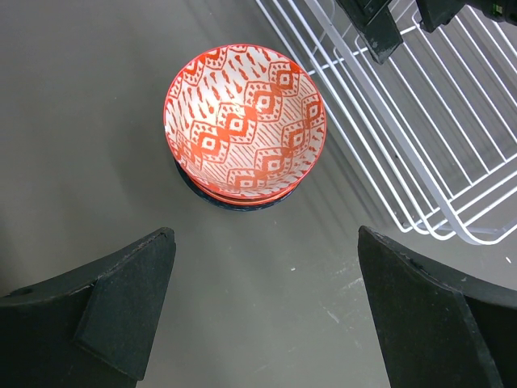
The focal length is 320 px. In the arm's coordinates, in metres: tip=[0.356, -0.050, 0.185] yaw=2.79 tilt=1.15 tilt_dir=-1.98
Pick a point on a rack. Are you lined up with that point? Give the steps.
Rack: at (430, 115)
Going straight down, the gripper lands at: (243, 260)
Error right in the picture ≈ 0.220 m
Error up in the picture ≈ 0.171 m
Picture right, in the arm's axes = (cos(yaw), sin(yaw)) = (cos(2.79), sin(2.79)) = (-0.939, 0.344)
Picture up, in the arm's axes = (-sin(yaw), cos(yaw)) = (-0.344, -0.939)
Move = error right · picture right + error up · picture up = 0.220 · (-0.939, 0.344) + 0.171 · (-0.344, -0.939) = (-0.265, -0.085) m
New position = tip + move = (0.356, -0.050) + (-0.265, -0.085) = (0.091, -0.135) m
Length of the move = √((-0.265)² + (-0.085)²) = 0.278 m
Lined up (within 0.02 m)? 0.278 ≥ 0.02, so no
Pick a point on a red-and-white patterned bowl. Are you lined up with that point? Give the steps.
Red-and-white patterned bowl: at (245, 120)
Going straight down, the gripper lands at: (243, 260)
Error right in the picture ≈ -0.005 m
Error up in the picture ≈ 0.112 m
Picture right, in the arm's axes = (cos(yaw), sin(yaw)) = (cos(2.79), sin(2.79)) = (-0.939, 0.344)
Picture up, in the arm's axes = (-sin(yaw), cos(yaw)) = (-0.344, -0.939)
Move = error right · picture right + error up · picture up = -0.005 · (-0.939, 0.344) + 0.112 · (-0.344, -0.939) = (-0.034, -0.107) m
New position = tip + move = (0.356, -0.050) + (-0.034, -0.107) = (0.322, -0.157) m
Length of the move = √((-0.034)² + (-0.107)²) = 0.112 m
Lined up (within 0.02 m)? 0.112 ≥ 0.02, so no
